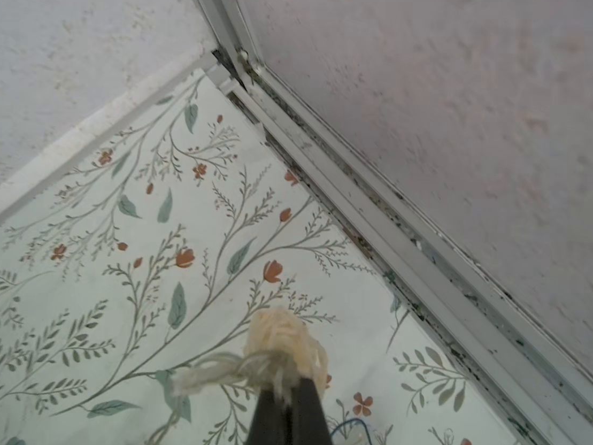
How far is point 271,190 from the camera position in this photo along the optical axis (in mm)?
290

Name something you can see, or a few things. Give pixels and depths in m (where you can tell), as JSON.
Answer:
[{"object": "corner post", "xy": [223, 31], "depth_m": 0.370}, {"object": "string lights", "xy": [283, 337]}]

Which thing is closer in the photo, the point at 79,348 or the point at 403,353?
the point at 403,353

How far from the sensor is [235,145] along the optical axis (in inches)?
12.46

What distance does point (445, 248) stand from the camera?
291mm

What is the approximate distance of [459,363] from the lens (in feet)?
0.714

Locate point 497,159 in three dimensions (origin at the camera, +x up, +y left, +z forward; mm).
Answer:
(30, -102, 183)

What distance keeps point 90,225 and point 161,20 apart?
0.207 metres

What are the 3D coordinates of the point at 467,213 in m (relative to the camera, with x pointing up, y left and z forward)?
(0.006, -0.115, 0.245)

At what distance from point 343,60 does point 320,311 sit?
165 millimetres

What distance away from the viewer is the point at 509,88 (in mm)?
146

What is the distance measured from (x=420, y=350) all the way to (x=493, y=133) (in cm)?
12.4

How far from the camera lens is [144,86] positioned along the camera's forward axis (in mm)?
392

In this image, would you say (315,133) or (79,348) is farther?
(315,133)

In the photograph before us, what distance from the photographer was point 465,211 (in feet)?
0.805

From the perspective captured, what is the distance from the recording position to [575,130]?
0.442 feet

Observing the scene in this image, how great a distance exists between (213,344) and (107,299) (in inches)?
4.02

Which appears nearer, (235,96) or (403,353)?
(403,353)
